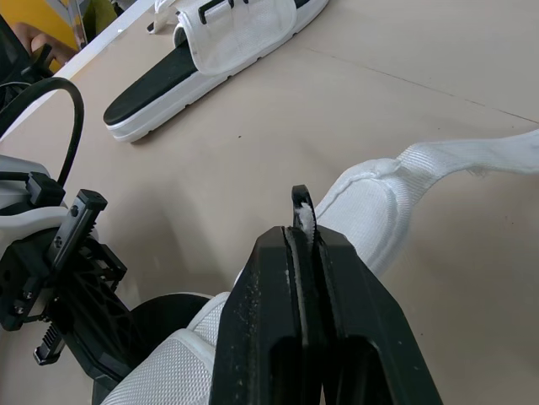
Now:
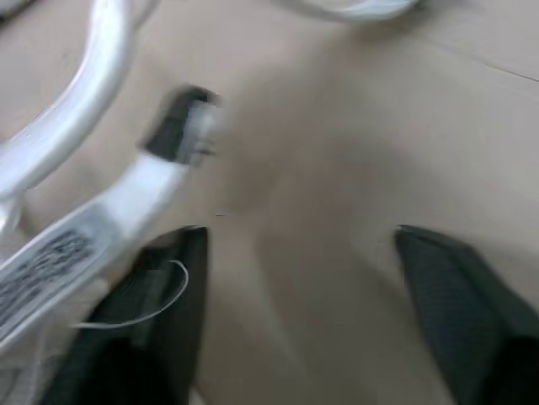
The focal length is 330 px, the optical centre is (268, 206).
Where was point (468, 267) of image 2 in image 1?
on the gripper
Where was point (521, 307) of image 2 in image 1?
on the gripper
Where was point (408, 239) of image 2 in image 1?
on the gripper
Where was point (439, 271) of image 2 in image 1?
on the gripper
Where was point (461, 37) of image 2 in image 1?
out of view
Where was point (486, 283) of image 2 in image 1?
on the gripper
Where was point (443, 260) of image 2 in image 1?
on the gripper
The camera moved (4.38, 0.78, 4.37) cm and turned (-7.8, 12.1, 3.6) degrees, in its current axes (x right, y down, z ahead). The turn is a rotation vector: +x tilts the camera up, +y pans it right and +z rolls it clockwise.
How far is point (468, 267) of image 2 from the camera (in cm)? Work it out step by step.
Match in image 1: it moves with the camera, so can't triangulate
Estimated depth ≈ 7.0 cm
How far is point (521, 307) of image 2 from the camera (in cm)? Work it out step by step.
Match in image 1: it moves with the camera, so can't triangulate
Estimated depth ≈ 6.2 cm
